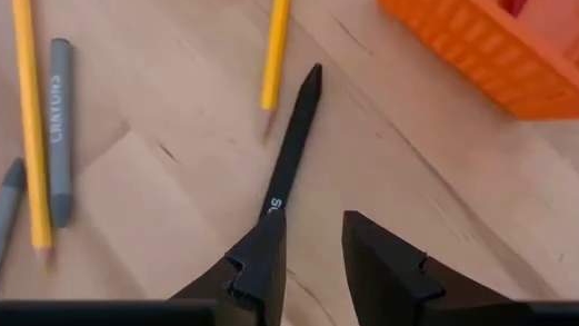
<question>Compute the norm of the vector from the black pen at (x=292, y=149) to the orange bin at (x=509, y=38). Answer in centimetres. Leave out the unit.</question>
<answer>8.8</answer>
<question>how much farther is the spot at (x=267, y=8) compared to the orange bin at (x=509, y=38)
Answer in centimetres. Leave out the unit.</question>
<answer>5.9</answer>
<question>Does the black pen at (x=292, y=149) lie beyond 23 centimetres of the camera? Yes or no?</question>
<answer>no</answer>
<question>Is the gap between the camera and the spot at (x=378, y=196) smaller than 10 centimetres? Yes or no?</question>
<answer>no</answer>
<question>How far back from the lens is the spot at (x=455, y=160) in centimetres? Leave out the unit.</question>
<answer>16.1</answer>
